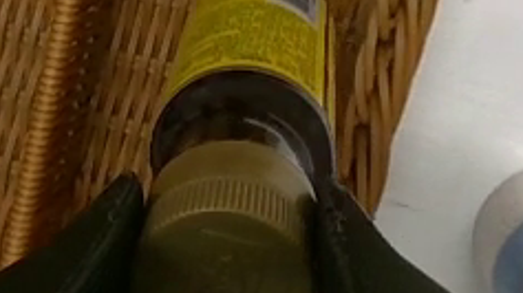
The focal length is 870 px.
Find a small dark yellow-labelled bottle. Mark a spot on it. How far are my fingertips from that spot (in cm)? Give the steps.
Where the fingertips would meet: pixel (230, 197), depth ≈ 14.9 cm
Small dark yellow-labelled bottle: pixel (239, 144), depth ≈ 14.4 cm
Forward = object depth - fingertip depth = 14.4 - 14.9 = -0.5 cm
Right of the fingertips ≈ 0.2 cm
Down from the fingertips ≈ -0.9 cm
Distance = √(forward² + right² + down²) = √((-0.5)² + 0.2² + (-0.9)²) = 1.0 cm
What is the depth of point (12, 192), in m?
0.327
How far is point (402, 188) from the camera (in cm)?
32.7
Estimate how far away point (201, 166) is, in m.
0.138
